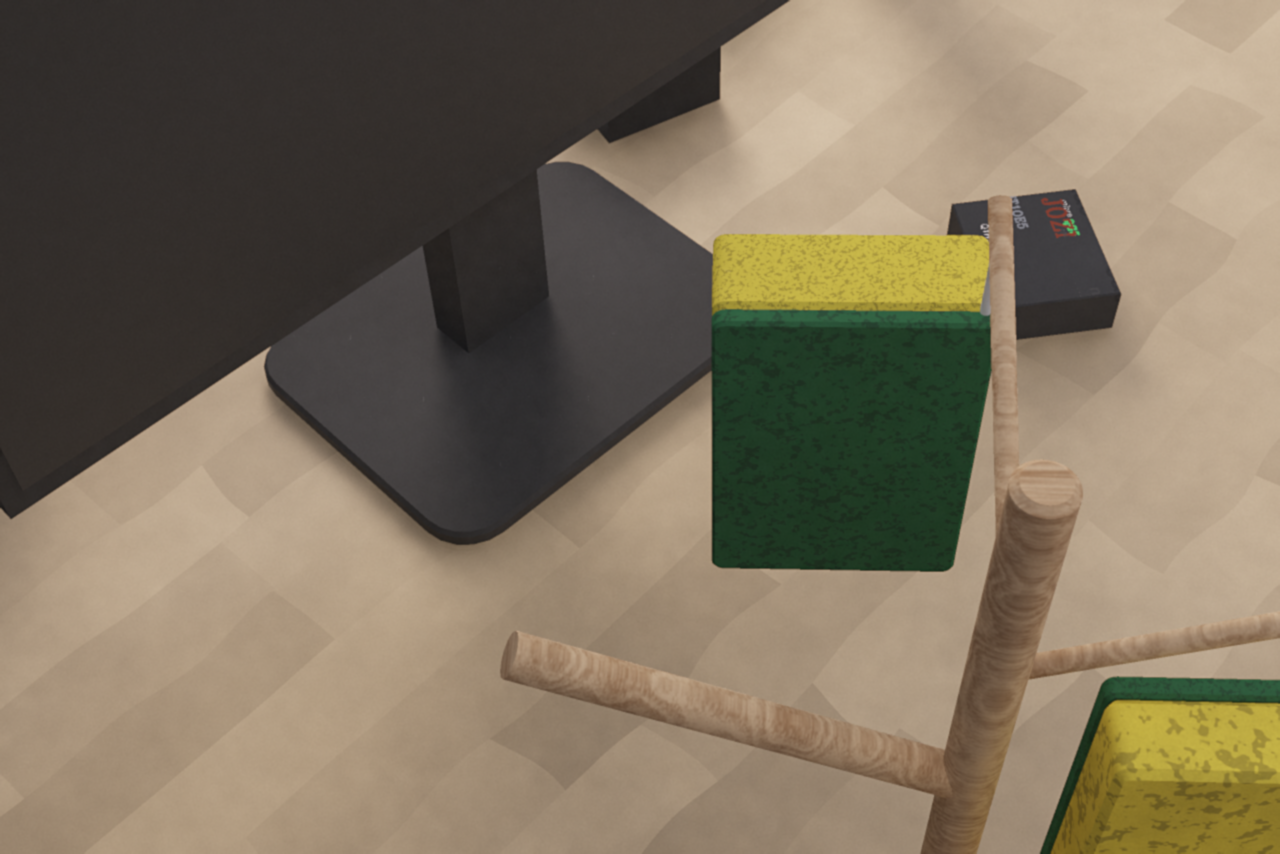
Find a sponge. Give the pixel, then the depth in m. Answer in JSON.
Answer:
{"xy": [845, 398], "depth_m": 0.467}

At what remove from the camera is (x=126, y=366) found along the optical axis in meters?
0.680

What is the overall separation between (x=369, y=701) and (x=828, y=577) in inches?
8.44

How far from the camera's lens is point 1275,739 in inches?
15.69

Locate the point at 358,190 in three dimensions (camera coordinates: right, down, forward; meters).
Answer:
(-0.118, -0.099, 0.720)

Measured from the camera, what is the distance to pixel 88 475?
83.5cm

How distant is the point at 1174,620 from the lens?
0.768 meters

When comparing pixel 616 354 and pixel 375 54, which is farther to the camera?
pixel 616 354

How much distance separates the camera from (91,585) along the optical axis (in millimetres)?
795

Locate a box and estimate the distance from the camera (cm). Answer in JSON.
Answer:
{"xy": [1050, 263], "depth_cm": 87.0}

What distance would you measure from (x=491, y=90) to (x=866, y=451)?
329 millimetres

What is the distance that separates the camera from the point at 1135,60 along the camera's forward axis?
1007 mm

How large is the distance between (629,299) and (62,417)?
1.028 ft

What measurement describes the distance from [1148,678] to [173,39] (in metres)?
0.399

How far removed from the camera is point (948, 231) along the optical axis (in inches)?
35.93

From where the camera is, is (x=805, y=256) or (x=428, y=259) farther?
(x=428, y=259)

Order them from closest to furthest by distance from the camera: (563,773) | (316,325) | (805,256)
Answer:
(805,256) → (563,773) → (316,325)

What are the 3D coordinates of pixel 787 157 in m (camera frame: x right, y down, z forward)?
(0.083, -0.151, 0.963)

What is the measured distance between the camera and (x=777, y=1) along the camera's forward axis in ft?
2.845
